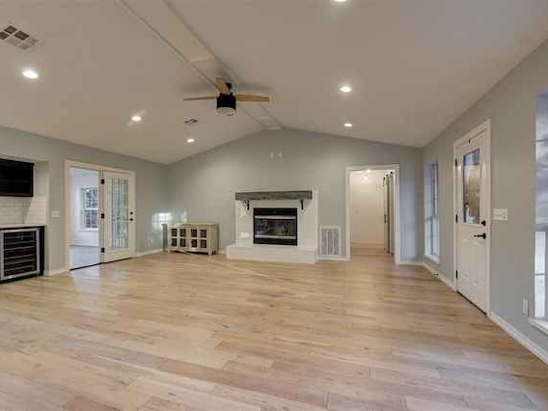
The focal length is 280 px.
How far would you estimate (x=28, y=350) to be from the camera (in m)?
2.28

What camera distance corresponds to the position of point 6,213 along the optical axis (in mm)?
4901

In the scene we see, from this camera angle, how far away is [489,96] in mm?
3176

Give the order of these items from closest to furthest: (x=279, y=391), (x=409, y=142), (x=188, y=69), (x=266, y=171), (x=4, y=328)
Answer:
(x=279, y=391) → (x=4, y=328) → (x=188, y=69) → (x=409, y=142) → (x=266, y=171)

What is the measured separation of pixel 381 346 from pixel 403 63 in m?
2.70

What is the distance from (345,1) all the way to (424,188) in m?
4.63

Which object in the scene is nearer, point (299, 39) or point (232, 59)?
point (299, 39)

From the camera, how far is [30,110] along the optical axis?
4.02m

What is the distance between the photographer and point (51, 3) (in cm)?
235

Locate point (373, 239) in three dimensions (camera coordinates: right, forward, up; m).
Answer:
(3.25, 9.51, -1.12)

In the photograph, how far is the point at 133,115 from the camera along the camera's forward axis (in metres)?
4.82

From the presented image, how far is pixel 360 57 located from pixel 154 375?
3.36 metres

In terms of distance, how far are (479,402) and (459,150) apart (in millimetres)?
3312

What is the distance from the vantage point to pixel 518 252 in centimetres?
263

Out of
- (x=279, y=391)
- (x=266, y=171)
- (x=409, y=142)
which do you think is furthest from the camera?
(x=266, y=171)

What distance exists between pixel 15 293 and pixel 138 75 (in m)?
3.51

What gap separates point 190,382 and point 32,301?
3.02 metres

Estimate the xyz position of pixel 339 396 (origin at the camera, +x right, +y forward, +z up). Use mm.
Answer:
(403, 1800, -1189)

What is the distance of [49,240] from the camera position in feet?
16.4

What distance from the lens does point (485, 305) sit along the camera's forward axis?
127 inches

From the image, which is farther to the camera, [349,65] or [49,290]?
[49,290]

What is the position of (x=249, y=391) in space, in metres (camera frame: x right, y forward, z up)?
(-0.16, 1.82, -1.19)

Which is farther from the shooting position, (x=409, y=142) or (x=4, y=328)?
(x=409, y=142)
